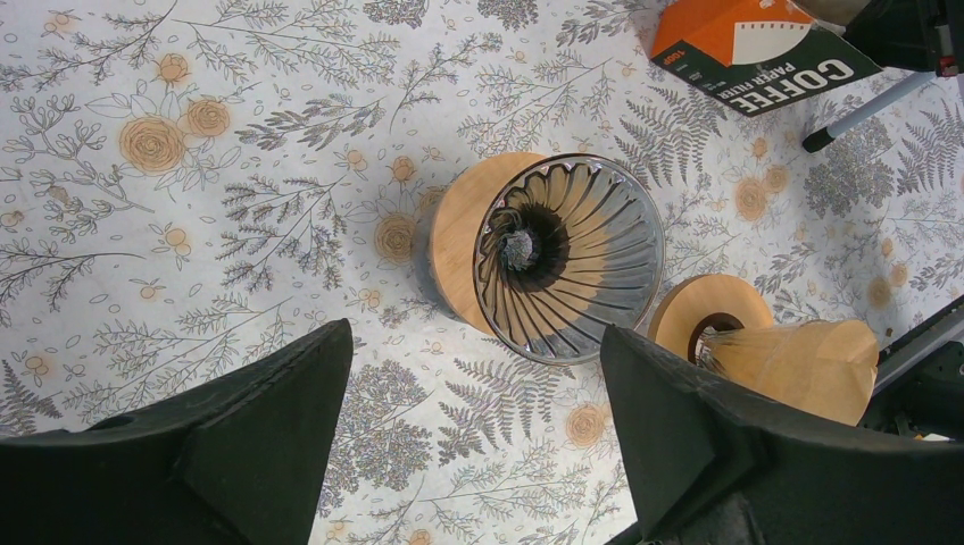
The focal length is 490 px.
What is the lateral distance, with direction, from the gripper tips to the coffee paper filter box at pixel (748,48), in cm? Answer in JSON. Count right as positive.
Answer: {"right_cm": 22.4}
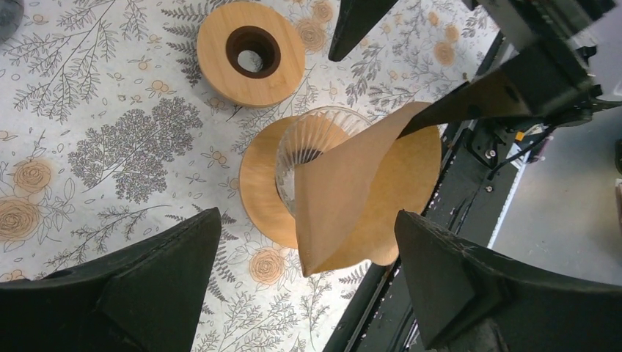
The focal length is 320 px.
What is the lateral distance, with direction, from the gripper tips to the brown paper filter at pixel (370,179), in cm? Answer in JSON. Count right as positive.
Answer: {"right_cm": 3.3}
